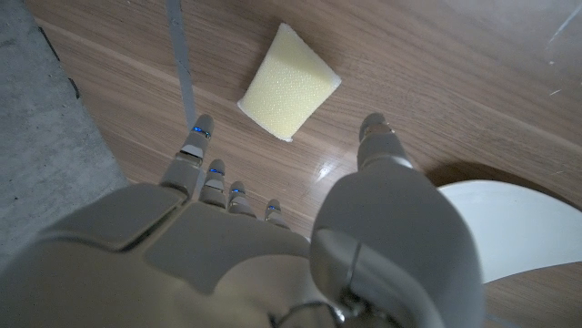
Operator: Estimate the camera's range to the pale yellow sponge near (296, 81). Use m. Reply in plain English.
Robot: From the lens, the pale yellow sponge near (296, 81) is about 0.200 m away.
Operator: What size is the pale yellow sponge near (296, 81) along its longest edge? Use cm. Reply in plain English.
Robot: At full length, the pale yellow sponge near (296, 81) measures close to 9.8 cm.
